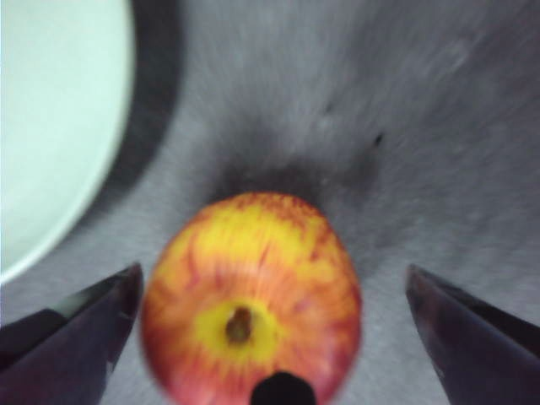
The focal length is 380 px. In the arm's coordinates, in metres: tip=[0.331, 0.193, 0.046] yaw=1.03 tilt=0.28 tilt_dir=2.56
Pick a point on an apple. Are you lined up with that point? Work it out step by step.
Apple: pixel (251, 295)
Going straight down, the gripper lands at: (276, 274)
Error right in the image ≈ -0.007 m
Error up in the image ≈ 0.003 m
Image right, in the arm's axes = (cos(yaw), sin(yaw)) = (cos(1.03), sin(1.03)) = (0.515, 0.857)
Image up, in the arm's axes = (-sin(yaw), cos(yaw)) = (-0.857, 0.515)
Move = error right × image right + error up × image up = -0.007 × (0.515, 0.857) + 0.003 × (-0.857, 0.515) = (-0.006, -0.004) m
Target = tip + move = (0.331, 0.193) + (-0.006, -0.004) = (0.325, 0.189) m
Distance to move = √((-0.006)² + (-0.004)²) = 0.007 m
Lined up (within 0.02 m)? 0.007 < 0.02, so yes
